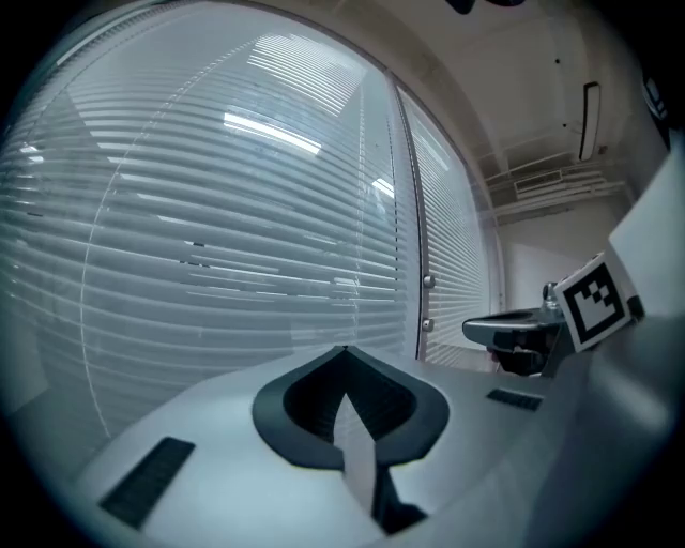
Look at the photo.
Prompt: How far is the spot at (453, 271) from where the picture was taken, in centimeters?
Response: Around 45.5 cm.

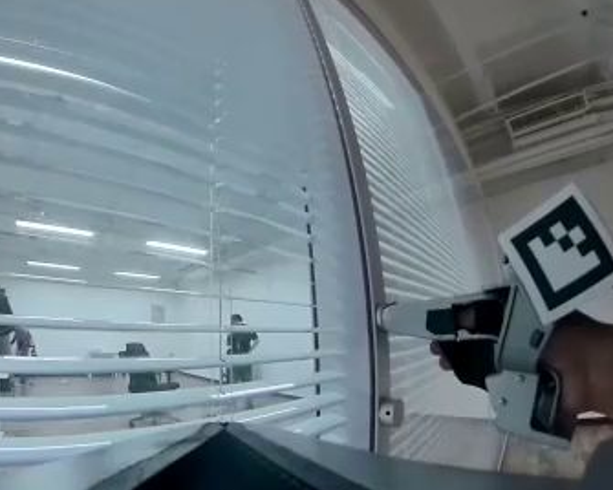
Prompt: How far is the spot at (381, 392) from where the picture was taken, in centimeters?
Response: Around 25.4 cm.

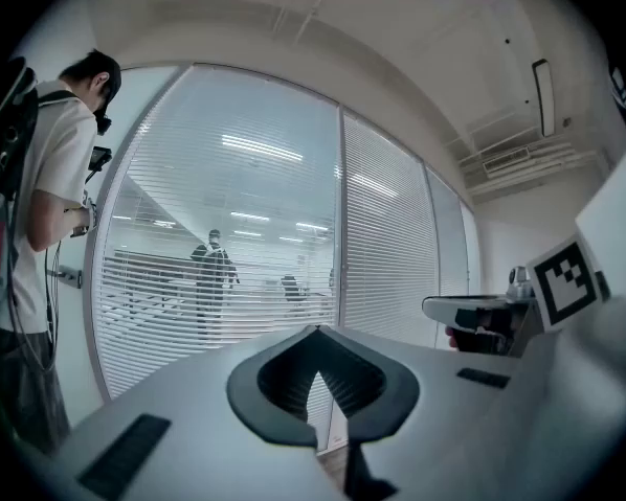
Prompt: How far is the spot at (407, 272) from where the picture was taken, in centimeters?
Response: Around 79.6 cm.

